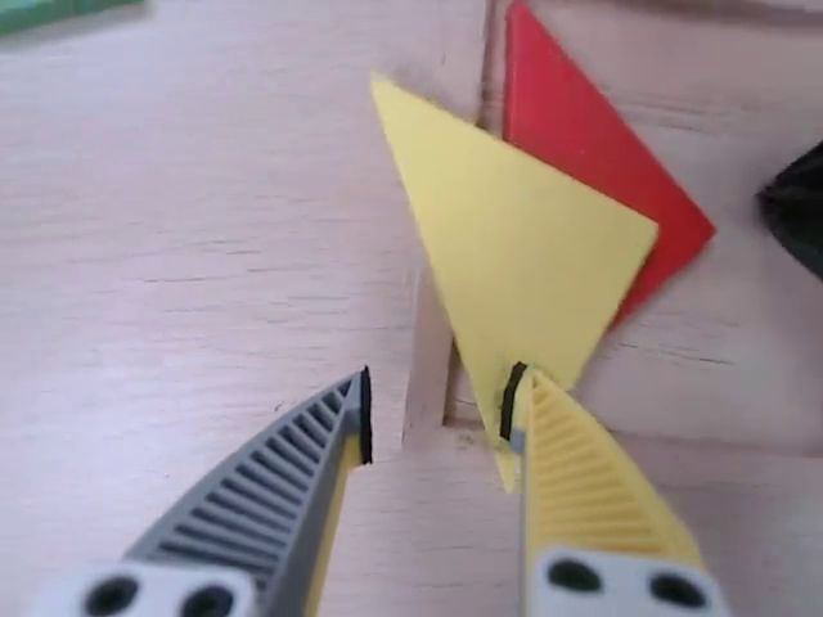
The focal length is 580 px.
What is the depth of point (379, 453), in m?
0.150
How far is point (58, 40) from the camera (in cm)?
13.4
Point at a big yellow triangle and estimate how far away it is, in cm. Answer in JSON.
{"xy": [535, 256], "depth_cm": 13.7}
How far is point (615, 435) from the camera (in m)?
0.151
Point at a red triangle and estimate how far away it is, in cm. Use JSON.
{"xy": [558, 118], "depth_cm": 13.7}
